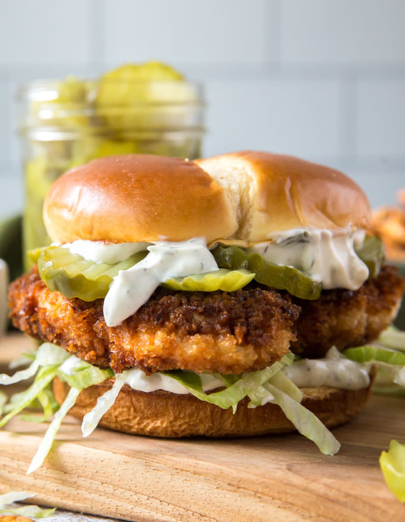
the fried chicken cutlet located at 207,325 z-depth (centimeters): 30.9
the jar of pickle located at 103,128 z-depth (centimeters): 46.3
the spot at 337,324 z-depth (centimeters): 34.8
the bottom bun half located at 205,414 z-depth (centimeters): 32.5
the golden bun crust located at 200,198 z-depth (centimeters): 32.6
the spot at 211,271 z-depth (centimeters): 31.7
